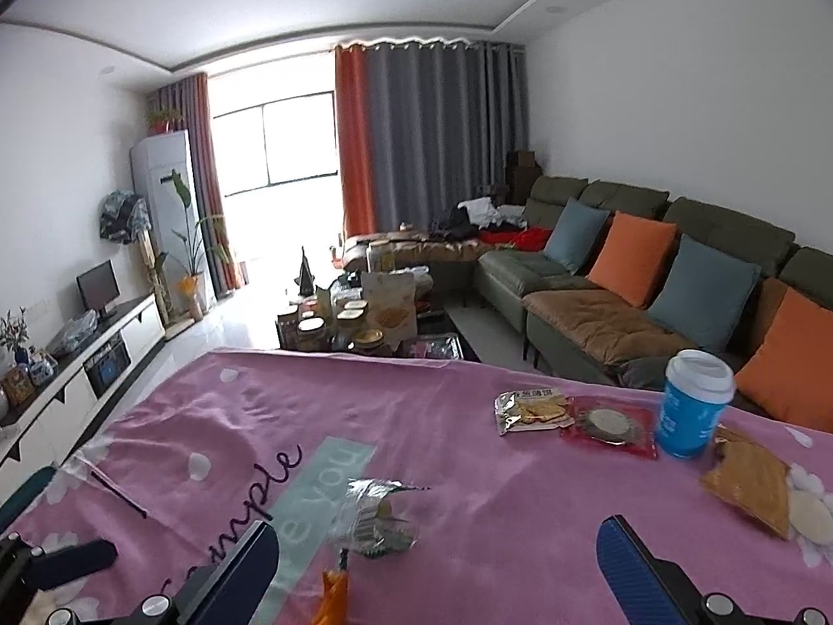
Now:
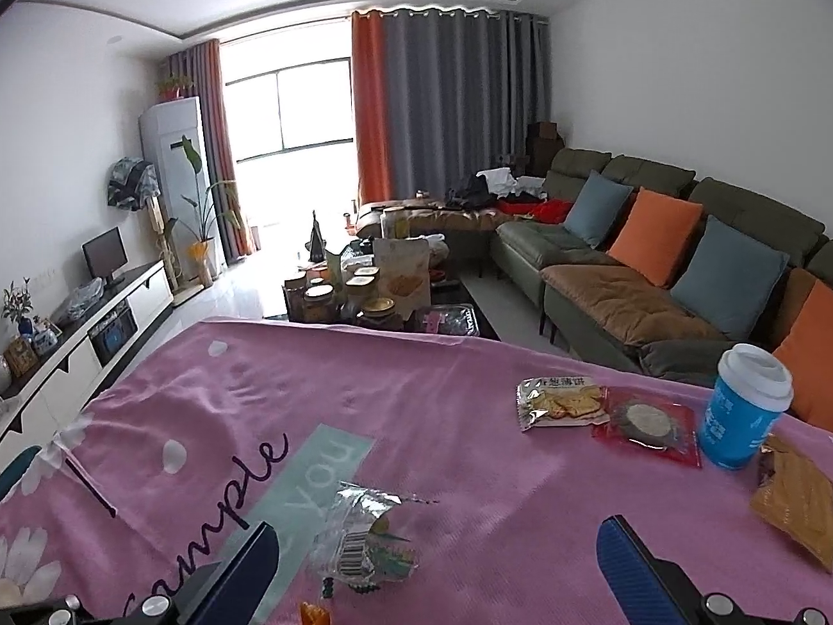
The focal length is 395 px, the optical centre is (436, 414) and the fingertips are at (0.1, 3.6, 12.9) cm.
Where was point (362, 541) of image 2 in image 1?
[373, 513]
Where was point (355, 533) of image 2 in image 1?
[368, 508]
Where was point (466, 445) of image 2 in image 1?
[453, 447]
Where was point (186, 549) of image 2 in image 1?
[217, 540]
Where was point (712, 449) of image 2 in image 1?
[667, 442]
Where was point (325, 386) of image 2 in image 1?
[330, 405]
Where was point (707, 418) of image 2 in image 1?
[661, 416]
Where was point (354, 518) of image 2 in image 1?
[365, 499]
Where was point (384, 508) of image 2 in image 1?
[389, 491]
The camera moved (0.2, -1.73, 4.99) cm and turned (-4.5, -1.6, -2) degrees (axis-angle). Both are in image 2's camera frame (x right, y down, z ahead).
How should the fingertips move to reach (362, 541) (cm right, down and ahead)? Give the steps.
Match in image 1: (373, 513)
Lens distortion: small
Without the rotation = (373, 513) rotated by (4.5, 1.6, 2) degrees = (382, 478)
Shift in y = 478 - 541 = -63 px
Pixels from centre = 478 - 414 = 64 px
Depth = (focal length × move down - pixels from centre × move ahead) / shift = (395 × (-1.73) - 64 × 4.99) / (-63) = (-683.35 - 319.36) / (-63) = -1002.71 / (-63) = 15.9 cm
Right of the camera ≈ -3.2 cm
Down from the camera ≈ 5.4 cm
Offset = (right, down, depth) - fingertips = (-3.2, 5.4, 15.9) - (0.1, 3.6, 12.9) = (-3.3, 1.8, 3.0) cm
If I closed now, would that point be between the fingertips? no
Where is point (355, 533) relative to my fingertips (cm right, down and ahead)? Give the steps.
Match in image 1: (368, 508)
Lens distortion: small
Without the rotation = (368, 508) rotated by (4.5, 1.6, 2) degrees = (378, 473)
Shift in y = 473 - 533 = -60 px
Pixels from centre = 473 - 414 = 59 px
Depth = (focal length × move down - pixels from centre × move ahead) / shift = (395 × (-1.73) - 59 × 4.99) / (-60) = (-683.35 - 294.41) / (-60) = -977.76 / (-60) = 16.3 cm
Right of the camera ≈ -3.5 cm
Down from the camera ≈ 5.2 cm
Offset = (right, down, depth) - fingertips = (-3.5, 5.2, 16.3) - (0.1, 3.6, 12.9) = (-3.6, 1.6, 3.4) cm
If I closed now, would that point be between the fingertips? no
